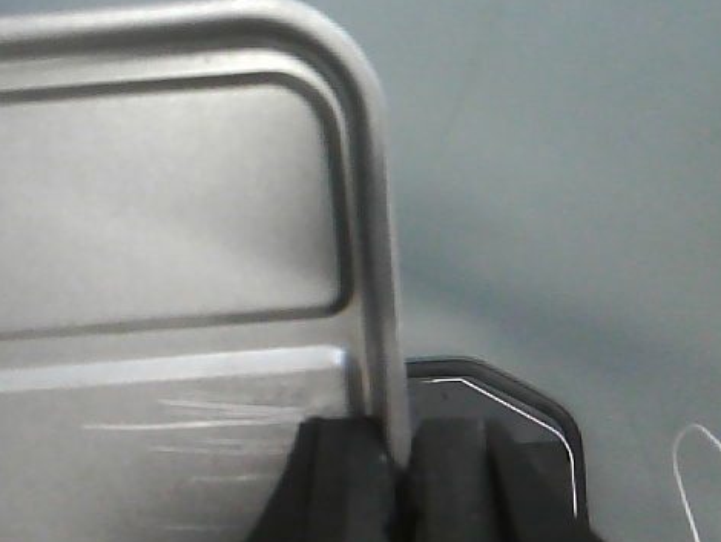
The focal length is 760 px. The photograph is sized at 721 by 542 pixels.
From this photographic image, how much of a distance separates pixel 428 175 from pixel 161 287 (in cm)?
88.4

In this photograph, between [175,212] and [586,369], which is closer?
[175,212]

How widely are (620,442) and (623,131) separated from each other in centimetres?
40.6

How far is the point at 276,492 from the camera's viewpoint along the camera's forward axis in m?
0.10

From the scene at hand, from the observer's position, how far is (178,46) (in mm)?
105

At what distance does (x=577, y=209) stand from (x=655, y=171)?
11.9 centimetres

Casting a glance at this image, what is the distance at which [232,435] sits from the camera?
12.0 centimetres

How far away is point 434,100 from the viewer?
3.178 ft

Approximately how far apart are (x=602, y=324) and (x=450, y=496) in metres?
0.95

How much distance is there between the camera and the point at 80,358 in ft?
0.39

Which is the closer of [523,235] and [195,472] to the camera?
[195,472]

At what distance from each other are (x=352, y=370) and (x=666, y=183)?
0.98 metres

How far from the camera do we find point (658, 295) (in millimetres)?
995

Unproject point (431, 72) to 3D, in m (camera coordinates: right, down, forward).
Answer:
(0.091, -0.253, 0.965)

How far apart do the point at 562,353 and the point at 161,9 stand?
0.94 m

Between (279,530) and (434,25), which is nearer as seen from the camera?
(279,530)

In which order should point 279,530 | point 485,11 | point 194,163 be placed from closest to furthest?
point 279,530 < point 194,163 < point 485,11

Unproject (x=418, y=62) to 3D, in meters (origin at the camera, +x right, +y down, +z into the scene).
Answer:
(0.073, -0.266, 0.962)

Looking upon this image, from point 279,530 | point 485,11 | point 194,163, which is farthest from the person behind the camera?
point 485,11

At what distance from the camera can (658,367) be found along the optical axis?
0.99 metres

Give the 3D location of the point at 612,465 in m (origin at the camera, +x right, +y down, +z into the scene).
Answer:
(0.324, 0.250, 0.968)

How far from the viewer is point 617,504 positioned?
966 millimetres

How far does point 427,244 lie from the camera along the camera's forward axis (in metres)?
0.98
